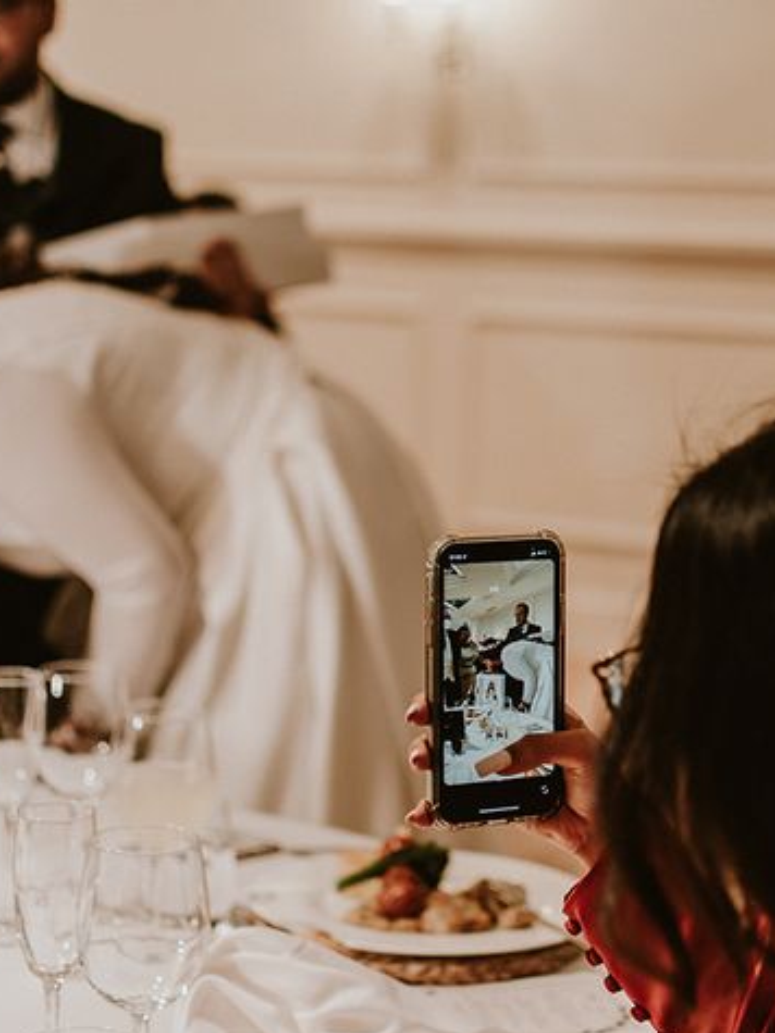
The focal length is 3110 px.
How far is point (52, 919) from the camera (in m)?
1.685
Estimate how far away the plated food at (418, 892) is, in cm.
195.4
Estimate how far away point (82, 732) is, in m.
2.087
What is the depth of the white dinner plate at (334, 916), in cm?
197.7
